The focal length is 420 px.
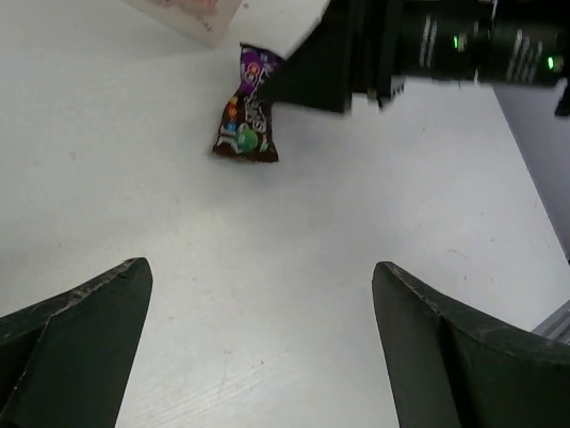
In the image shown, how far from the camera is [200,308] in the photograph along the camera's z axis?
34.4 cm

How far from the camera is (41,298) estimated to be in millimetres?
290

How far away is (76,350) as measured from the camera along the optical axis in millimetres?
95

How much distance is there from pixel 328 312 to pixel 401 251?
0.401ft

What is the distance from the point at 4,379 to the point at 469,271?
0.53m

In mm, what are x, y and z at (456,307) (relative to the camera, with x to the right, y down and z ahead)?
(40, 22, 98)

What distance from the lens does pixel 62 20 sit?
1.142 ft

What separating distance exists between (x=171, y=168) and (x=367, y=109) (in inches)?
10.06

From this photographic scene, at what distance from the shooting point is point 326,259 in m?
0.42

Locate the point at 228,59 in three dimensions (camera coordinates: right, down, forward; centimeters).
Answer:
(-5.7, -15.6, 42.3)

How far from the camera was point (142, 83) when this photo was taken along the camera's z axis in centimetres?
37.0

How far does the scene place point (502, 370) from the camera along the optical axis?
64mm

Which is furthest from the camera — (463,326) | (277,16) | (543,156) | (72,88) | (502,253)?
(543,156)

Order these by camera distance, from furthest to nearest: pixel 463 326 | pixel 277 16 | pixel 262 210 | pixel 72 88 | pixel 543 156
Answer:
pixel 543 156
pixel 277 16
pixel 262 210
pixel 72 88
pixel 463 326

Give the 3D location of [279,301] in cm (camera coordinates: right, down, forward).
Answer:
(-0.5, 8.0, 38.2)

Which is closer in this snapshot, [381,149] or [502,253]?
[381,149]

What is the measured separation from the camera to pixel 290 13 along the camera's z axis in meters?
0.48

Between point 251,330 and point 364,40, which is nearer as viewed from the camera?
point 364,40

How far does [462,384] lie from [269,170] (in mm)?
346

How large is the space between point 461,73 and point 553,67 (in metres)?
0.05

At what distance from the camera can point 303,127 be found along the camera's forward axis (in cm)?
44.7

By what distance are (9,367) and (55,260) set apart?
0.26 meters

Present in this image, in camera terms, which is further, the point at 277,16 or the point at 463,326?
the point at 277,16
